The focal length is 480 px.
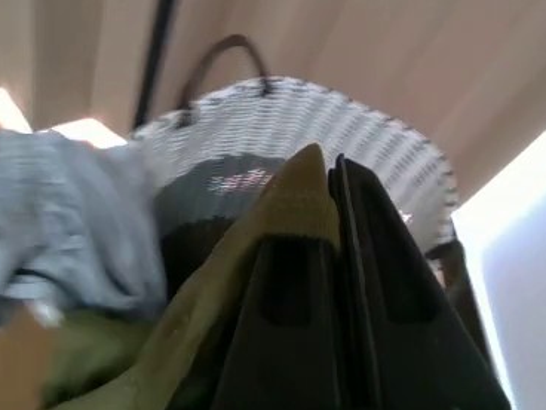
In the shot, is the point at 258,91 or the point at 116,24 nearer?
the point at 258,91

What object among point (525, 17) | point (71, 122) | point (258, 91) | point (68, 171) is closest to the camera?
point (68, 171)

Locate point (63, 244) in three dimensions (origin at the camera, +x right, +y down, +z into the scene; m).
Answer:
(-0.147, 0.028, 0.347)

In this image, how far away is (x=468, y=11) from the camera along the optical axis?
0.774 meters

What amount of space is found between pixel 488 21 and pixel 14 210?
768 millimetres

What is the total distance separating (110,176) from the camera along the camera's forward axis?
37.9 cm

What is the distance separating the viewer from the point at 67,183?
342 mm

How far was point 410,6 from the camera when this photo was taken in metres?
0.773

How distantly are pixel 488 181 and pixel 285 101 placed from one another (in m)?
0.662

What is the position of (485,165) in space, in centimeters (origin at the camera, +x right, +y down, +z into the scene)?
(46.9, -8.5, 103.9)

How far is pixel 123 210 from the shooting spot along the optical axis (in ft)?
1.253

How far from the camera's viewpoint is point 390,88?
901 millimetres

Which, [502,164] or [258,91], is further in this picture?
[502,164]

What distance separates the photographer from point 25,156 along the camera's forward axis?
1.079 ft

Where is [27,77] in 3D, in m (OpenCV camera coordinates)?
(-0.437, -0.226, 0.875)

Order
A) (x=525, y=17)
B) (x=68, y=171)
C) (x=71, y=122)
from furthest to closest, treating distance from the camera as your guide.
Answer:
(x=71, y=122), (x=525, y=17), (x=68, y=171)

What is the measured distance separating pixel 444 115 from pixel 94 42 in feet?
2.177

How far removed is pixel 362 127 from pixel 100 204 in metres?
0.419

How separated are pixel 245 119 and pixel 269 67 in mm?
273

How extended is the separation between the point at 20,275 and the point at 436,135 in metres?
0.851

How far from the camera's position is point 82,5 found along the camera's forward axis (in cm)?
78.1

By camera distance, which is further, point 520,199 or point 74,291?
point 520,199

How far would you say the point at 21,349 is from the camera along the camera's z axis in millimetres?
726
